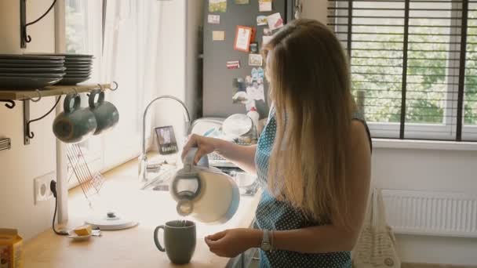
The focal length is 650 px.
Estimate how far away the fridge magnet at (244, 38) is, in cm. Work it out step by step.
Edge pixels: (244, 26), (241, 51)
Real size ≈ 14.8 cm
Apparent size = √((244 - 241)² + (51 - 26)²) = 25 px
Distance from the camera = focal length × real size / apparent size = 650 × 14.8 / 25 = 384.8 cm
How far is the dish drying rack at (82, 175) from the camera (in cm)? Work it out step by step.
Edge pixels: (67, 144), (94, 200)
Real size ≈ 24.0 cm
Apparent size = √((94 - 67)² + (200 - 144)²) = 62 px
Distance from the camera = focal length × real size / apparent size = 650 × 24.0 / 62 = 251.6 cm
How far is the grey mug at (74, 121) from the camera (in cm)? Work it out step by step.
Edge pixels: (74, 93), (74, 143)
Real size ≈ 13.0 cm
Apparent size = 143 - 93 = 50 px
Distance from the camera = focal length × real size / apparent size = 650 × 13.0 / 50 = 169.0 cm
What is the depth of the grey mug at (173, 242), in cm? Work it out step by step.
Edge pixels: (176, 219), (176, 264)
Real size ≈ 12.0 cm
Apparent size = 264 - 219 = 45 px
Distance from the camera = focal length × real size / apparent size = 650 × 12.0 / 45 = 173.3 cm
